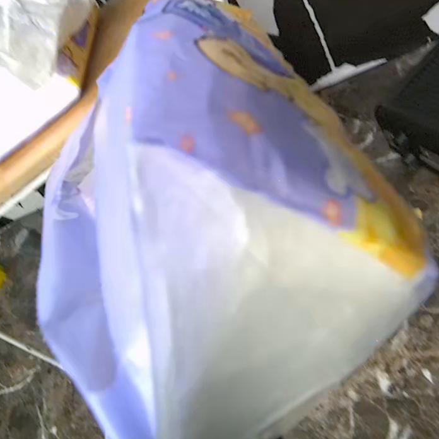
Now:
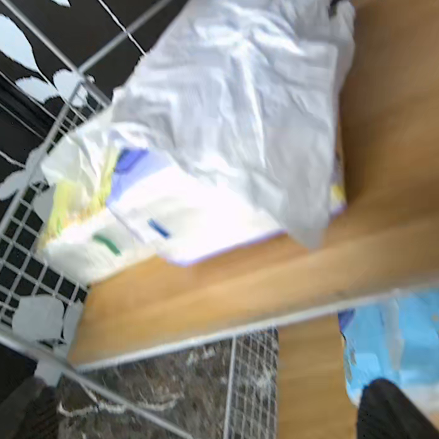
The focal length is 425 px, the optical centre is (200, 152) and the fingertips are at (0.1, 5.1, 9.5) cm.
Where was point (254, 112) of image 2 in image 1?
[5, 27]
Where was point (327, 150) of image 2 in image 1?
[51, 45]
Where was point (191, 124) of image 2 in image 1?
out of view
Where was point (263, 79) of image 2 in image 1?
[15, 12]
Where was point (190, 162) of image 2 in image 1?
out of view
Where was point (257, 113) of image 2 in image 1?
[7, 27]
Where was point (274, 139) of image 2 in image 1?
[16, 38]
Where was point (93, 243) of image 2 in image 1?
out of view
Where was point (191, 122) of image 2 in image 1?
out of view
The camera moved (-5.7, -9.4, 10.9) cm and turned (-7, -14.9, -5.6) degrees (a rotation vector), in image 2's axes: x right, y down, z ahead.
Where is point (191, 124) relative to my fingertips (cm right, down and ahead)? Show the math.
Same point in image 1: out of view, so can't triangulate
Depth ≈ 14.9 cm
Right of the camera = (x - centre x) · depth / focal length = (191 - 200) · 14.9 / 425 = -0.3 cm
Down from the camera = (y - centre y) · depth / focal length = (124 - 152) · 14.9 / 425 = -1.0 cm
Offset = (right, down, depth) - fingertips = (-0.3, -1.0, 14.9) - (0.1, 5.1, 9.5) = (-0.4, -6.1, 5.4) cm
Between the fingers? no
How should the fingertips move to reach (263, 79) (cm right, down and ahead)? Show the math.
Same point in image 1: (15, 12)
Lens distortion: small, but non-square pixels can throw off triangulation
Depth ≈ 15.6 cm
Right of the camera ≈ 2.3 cm
Down from the camera ≈ -2.5 cm
Offset = (right, down, depth) - fingertips = (2.3, -2.5, 15.6) - (0.1, 5.1, 9.5) = (2.2, -7.6, 6.1) cm
Between the fingers? no
